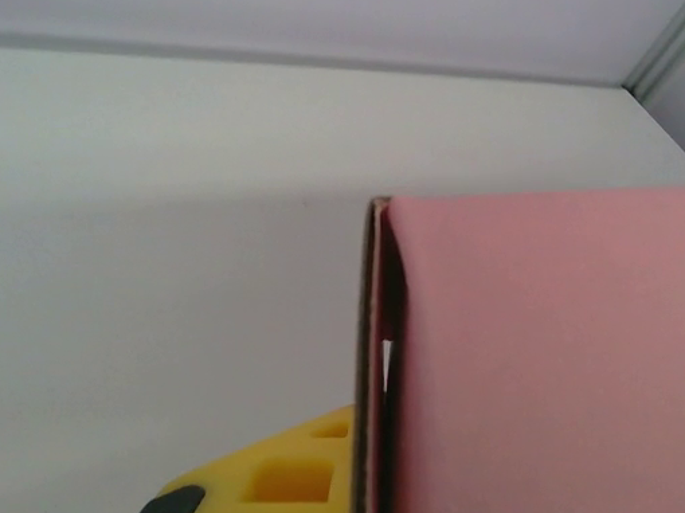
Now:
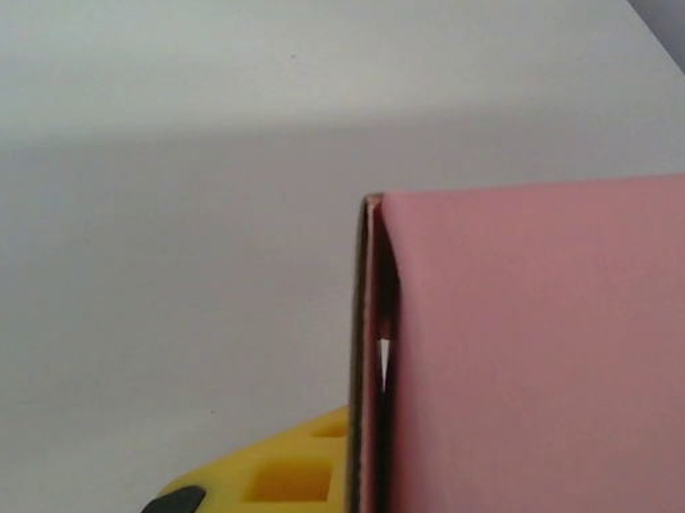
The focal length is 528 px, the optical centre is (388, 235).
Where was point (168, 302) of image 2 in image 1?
[164, 462]
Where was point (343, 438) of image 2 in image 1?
on the gripper
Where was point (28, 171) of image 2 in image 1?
[51, 331]
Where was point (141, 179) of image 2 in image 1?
[153, 333]
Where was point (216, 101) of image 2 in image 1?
[232, 250]
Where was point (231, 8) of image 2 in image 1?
[255, 158]
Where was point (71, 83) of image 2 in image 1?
[101, 243]
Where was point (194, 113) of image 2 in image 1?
[209, 264]
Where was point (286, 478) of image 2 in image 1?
on the gripper
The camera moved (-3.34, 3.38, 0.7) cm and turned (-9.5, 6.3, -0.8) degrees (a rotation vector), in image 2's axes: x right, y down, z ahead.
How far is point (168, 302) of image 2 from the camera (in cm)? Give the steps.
In image 1: (164, 462)
Lens distortion: small
With the camera's turn undone = (164, 462) rotated by (9.5, -6.3, 0.8) degrees = (104, 370)
Disparity in y = 370 - 302 = 68 px
Pixels from centre = 370 - 235 = 135 px
Depth = (focal length * move down - pixels from centre * move ahead) / disparity = (528 * 3.38 - 135 * 0.7) / 68 = (1784.64 - 94.5) / 68 = 1690.14 / 68 = 24.9 cm
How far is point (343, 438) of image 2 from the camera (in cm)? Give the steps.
In image 1: it moves with the camera, so can't triangulate
Depth ~ 7.7 cm
